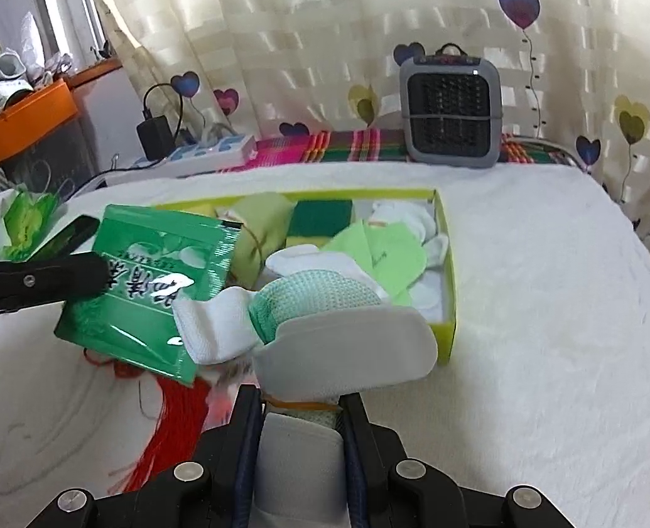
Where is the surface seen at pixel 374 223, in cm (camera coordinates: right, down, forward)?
(3.5, -2.9, 27.3)

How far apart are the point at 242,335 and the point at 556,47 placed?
0.565m

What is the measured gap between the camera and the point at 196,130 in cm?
59.7

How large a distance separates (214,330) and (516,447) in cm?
15.7

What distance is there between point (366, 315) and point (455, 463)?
0.109m

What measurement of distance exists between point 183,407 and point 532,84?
597mm

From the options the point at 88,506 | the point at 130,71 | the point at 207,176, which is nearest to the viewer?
the point at 88,506

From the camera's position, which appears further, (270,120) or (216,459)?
(270,120)

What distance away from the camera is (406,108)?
420 millimetres

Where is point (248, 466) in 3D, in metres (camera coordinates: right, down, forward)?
(-0.017, 0.046, 0.078)

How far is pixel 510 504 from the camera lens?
0.060m

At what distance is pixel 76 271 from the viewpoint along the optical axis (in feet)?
0.459

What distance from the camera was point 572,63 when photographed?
394 millimetres

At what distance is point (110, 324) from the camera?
142 millimetres

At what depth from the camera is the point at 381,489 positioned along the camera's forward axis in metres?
0.069

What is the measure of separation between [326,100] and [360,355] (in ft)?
1.753

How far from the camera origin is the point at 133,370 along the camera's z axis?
0.236 m

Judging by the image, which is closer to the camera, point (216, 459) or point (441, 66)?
point (216, 459)

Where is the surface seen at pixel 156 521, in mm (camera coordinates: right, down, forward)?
(-31, 47, 55)

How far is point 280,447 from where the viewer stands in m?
0.086

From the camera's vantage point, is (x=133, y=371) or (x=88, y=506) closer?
(x=88, y=506)

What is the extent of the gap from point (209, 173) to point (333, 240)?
34.6 centimetres

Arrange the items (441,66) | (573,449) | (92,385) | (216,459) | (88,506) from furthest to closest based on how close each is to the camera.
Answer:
(441,66) → (92,385) → (573,449) → (216,459) → (88,506)
